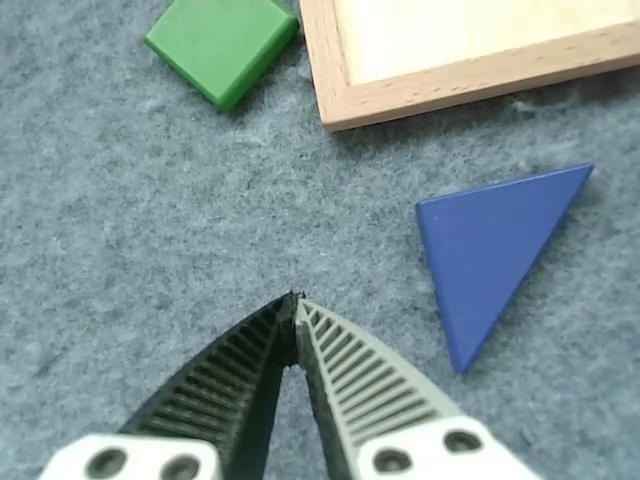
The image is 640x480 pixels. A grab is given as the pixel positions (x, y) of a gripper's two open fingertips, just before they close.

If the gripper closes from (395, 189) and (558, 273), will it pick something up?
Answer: Yes

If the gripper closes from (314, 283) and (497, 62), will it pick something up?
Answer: No

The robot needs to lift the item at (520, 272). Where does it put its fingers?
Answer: [[364, 198], [581, 295]]

